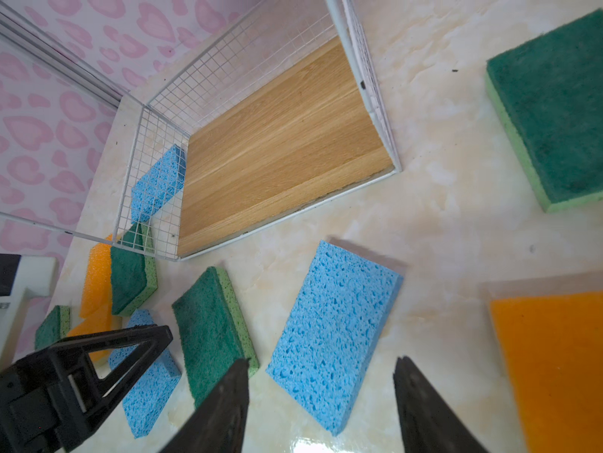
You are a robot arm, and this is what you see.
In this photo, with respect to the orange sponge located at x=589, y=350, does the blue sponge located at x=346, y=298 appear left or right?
left

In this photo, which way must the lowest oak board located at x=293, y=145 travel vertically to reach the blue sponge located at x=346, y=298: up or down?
down

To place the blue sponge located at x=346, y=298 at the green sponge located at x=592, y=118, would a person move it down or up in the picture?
up

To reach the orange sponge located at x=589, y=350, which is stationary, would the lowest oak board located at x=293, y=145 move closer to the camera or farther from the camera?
closer

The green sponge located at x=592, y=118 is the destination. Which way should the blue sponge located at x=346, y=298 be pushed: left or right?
right

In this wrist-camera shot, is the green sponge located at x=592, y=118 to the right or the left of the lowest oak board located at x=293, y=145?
right

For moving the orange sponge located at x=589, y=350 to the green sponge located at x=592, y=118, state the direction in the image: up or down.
up

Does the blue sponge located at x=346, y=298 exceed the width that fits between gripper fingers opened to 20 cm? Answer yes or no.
No

